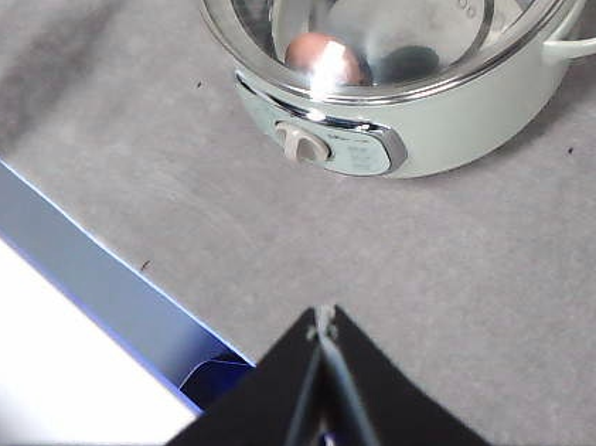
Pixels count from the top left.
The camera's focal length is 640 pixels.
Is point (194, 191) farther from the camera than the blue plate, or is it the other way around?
not in this picture

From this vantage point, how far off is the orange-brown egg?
44.7 centimeters

